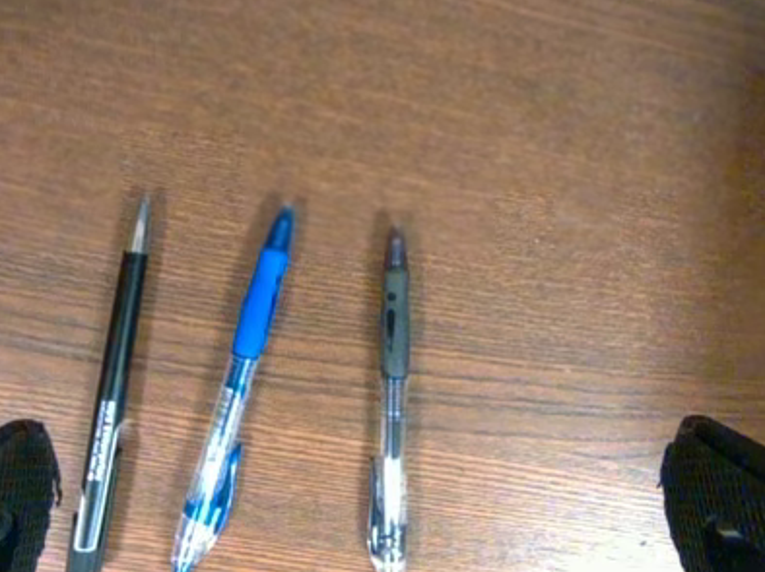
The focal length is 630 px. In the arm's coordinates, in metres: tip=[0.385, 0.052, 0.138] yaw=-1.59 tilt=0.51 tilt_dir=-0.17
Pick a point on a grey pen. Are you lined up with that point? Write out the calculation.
Grey pen: pixel (389, 477)
Where the gripper would land: (335, 337)
Error right in the image: about 0.020 m
Error up in the image: about -0.052 m
Image right, in the arm's axes = (cos(yaw), sin(yaw)) = (cos(-1.59), sin(-1.59)) = (-0.019, -1.000)
Image up, in the arm's axes = (-sin(yaw), cos(yaw)) = (1.000, -0.019)
Move = error right * image right + error up * image up = 0.020 * (-0.019, -1.000) + (-0.052) * (1.000, -0.019) = (-0.052, -0.019) m
Target = tip + move = (0.385, 0.052) + (-0.052, -0.019) = (0.333, 0.033) m
Distance to move = sqrt((-0.052)^2 + (-0.019)^2) = 0.055 m
Lined up (within 0.02 m)? 0.055 >= 0.02, so no
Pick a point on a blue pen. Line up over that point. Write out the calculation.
Blue pen: pixel (210, 491)
Where the gripper would land: (335, 337)
Error right in the image: about -0.045 m
Error up in the image: about -0.054 m
Image right, in the arm's axes = (cos(yaw), sin(yaw)) = (cos(-1.59), sin(-1.59)) = (-0.019, -1.000)
Image up, in the arm's axes = (-sin(yaw), cos(yaw)) = (1.000, -0.019)
Move = error right * image right + error up * image up = -0.045 * (-0.019, -1.000) + (-0.054) * (1.000, -0.019) = (-0.053, 0.046) m
Target = tip + move = (0.385, 0.052) + (-0.053, 0.046) = (0.332, 0.098) m
Distance to move = sqrt((-0.053)^2 + 0.046^2) = 0.070 m
Lined up already (within 0.02 m)? 0.070 >= 0.02, so no
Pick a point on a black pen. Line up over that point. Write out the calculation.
Black pen: pixel (86, 551)
Where the gripper would land: (335, 337)
Error right in the image: about -0.088 m
Error up in the image: about -0.074 m
Image right, in the arm's axes = (cos(yaw), sin(yaw)) = (cos(-1.59), sin(-1.59)) = (-0.019, -1.000)
Image up, in the arm's axes = (-sin(yaw), cos(yaw)) = (1.000, -0.019)
Move = error right * image right + error up * image up = -0.088 * (-0.019, -1.000) + (-0.074) * (1.000, -0.019) = (-0.072, 0.089) m
Target = tip + move = (0.385, 0.052) + (-0.072, 0.089) = (0.313, 0.141) m
Distance to move = sqrt((-0.072)^2 + 0.089^2) = 0.114 m
Lined up already (within 0.02 m)? 0.114 >= 0.02, so no
